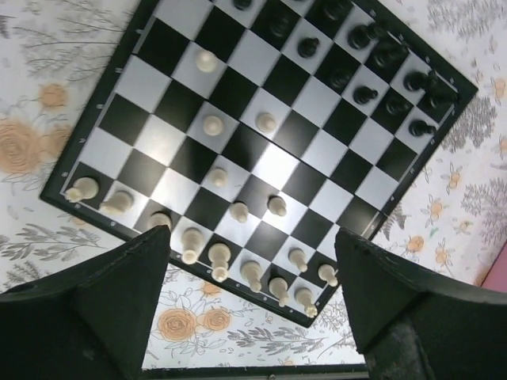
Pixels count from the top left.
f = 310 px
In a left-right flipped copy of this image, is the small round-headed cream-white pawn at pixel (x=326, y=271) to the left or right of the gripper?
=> left
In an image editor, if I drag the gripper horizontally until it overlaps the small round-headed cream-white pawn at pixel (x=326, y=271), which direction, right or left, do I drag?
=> right
